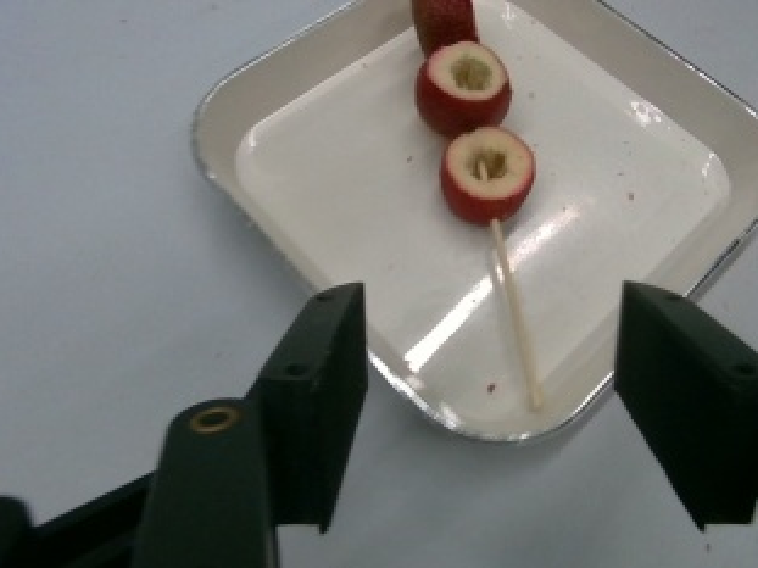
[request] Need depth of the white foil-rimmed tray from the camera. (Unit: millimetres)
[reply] about 186 millimeters
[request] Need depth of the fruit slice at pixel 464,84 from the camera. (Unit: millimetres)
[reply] about 172 millimeters
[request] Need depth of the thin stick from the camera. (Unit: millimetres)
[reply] about 165 millimeters
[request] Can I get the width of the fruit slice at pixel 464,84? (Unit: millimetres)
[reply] about 30 millimeters
